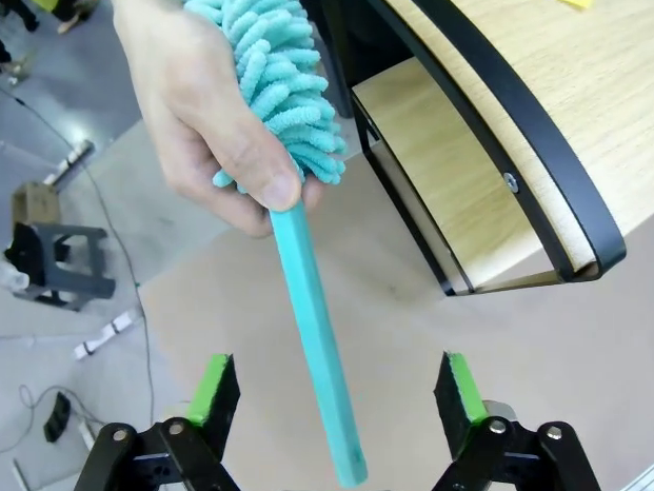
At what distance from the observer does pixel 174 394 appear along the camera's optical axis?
1382mm

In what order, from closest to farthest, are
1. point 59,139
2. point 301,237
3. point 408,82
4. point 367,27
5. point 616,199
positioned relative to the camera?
point 616,199
point 301,237
point 367,27
point 408,82
point 59,139

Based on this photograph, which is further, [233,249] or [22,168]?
[22,168]

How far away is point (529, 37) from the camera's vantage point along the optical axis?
114mm

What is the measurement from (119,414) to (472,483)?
1.797 m

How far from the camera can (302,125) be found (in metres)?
0.151

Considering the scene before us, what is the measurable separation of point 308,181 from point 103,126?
79.55 inches

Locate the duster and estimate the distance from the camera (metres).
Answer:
(305, 277), 0.150 metres

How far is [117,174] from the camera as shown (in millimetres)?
1626

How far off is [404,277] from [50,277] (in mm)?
1377

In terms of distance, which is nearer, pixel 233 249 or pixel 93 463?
pixel 93 463

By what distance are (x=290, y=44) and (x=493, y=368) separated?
40.7 cm

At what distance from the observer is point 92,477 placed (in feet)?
0.225

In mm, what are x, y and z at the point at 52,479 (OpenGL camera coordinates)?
(-1567, -1316, -1450)

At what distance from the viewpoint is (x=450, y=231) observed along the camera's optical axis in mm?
286

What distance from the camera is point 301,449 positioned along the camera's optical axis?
436 mm

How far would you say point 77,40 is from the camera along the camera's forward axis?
1.919 metres

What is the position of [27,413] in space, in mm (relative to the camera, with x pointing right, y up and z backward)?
(-1716, -948, -1542)
